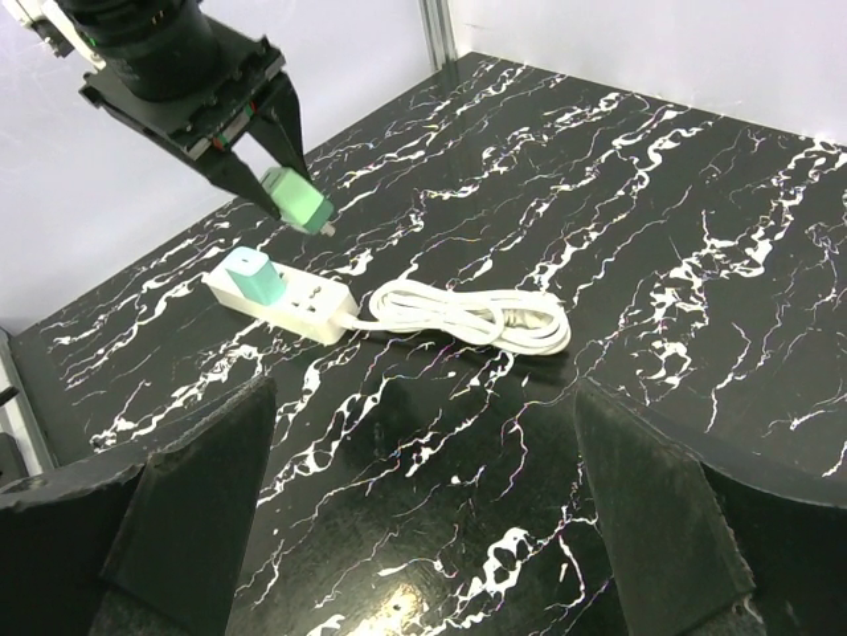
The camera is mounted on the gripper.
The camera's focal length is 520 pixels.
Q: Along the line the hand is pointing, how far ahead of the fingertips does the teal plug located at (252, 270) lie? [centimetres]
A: 24.1
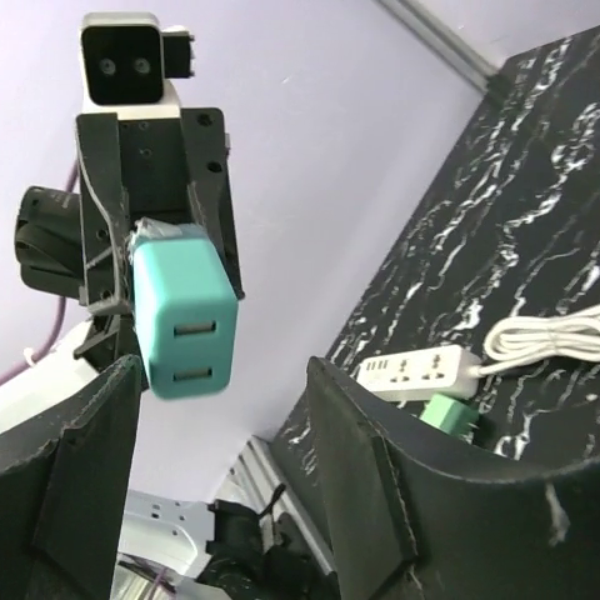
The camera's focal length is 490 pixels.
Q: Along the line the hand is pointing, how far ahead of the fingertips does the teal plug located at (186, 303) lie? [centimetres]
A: 0.6
